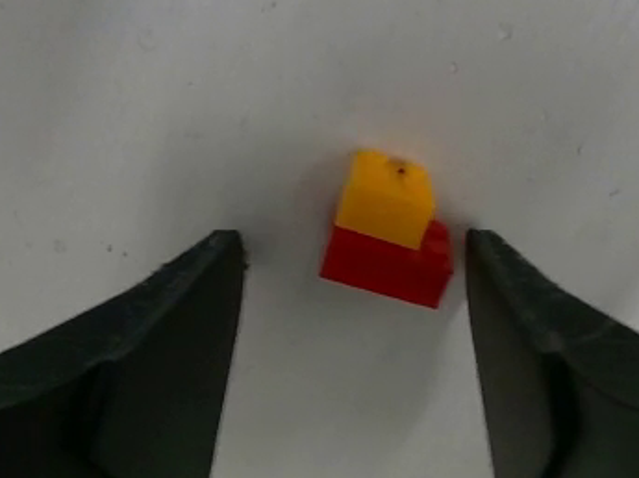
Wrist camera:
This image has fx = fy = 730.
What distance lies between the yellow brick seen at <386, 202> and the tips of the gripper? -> 0.7 inches
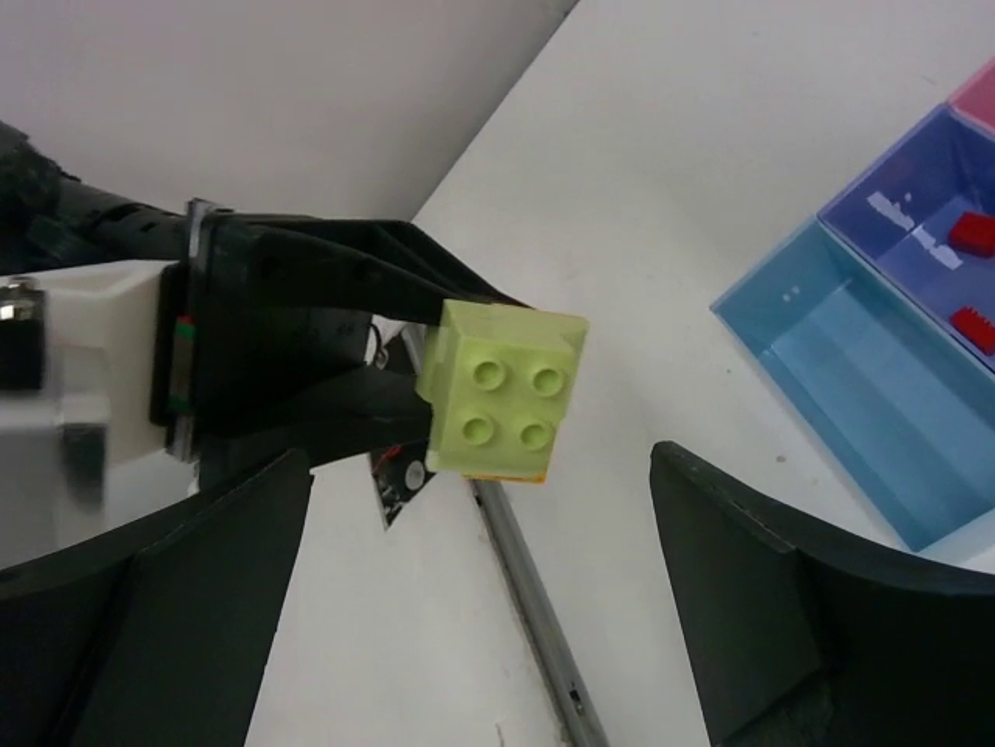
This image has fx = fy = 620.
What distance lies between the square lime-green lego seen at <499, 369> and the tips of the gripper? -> 1.0 inches
